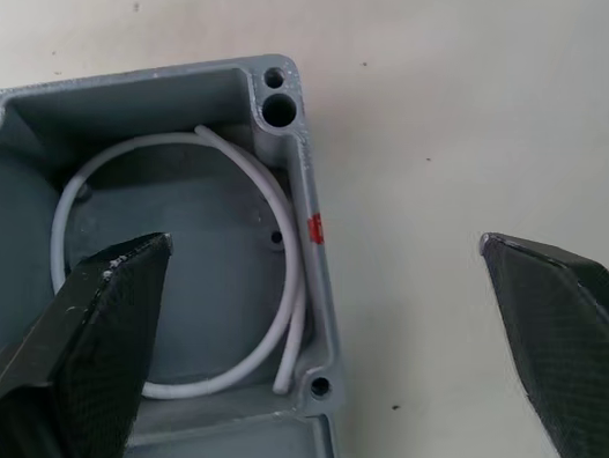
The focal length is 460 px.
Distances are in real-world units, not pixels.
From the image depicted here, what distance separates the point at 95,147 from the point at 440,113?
3.77 inches

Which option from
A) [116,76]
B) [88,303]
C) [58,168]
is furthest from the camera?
[58,168]

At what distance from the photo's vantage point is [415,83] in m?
0.129

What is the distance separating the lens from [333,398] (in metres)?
0.094

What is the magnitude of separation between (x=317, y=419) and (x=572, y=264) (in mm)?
65

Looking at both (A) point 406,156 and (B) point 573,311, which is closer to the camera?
(B) point 573,311

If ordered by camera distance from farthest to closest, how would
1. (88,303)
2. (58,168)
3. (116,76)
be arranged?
(58,168) > (116,76) > (88,303)

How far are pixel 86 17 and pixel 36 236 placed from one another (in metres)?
0.062

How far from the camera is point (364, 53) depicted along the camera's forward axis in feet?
0.420

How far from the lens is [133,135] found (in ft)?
0.382

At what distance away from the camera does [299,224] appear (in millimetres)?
107

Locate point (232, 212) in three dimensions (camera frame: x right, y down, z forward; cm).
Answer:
(-1.9, -0.5, 12.1)

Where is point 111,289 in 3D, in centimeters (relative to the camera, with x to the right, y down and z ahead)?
(-3.0, 0.9, 6.9)

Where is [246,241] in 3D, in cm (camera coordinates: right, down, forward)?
(-1.5, 0.3, 12.0)

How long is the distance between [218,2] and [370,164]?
0.063m

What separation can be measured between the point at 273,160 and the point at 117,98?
39 millimetres

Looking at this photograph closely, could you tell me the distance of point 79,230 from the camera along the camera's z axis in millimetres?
116

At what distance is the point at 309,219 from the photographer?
0.313ft

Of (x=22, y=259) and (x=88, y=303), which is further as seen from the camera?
(x=22, y=259)

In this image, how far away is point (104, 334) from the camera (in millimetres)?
65

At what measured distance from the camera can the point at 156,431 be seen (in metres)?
0.095

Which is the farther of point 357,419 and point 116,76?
point 357,419

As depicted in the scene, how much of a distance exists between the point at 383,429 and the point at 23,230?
0.340ft
